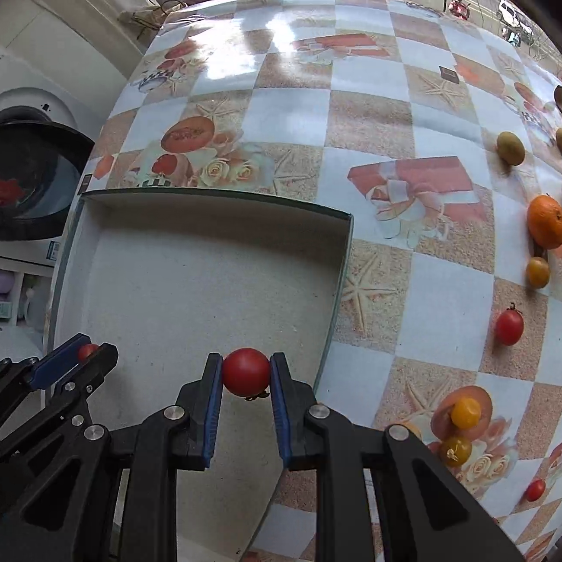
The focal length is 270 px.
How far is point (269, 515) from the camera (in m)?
0.15
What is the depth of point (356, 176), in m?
0.15
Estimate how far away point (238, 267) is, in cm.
16.7
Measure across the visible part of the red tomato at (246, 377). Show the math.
Real size ≈ 2.2 cm
Edges: (246, 347), (246, 397)
Size in the image = 397 - 347 = 50 px
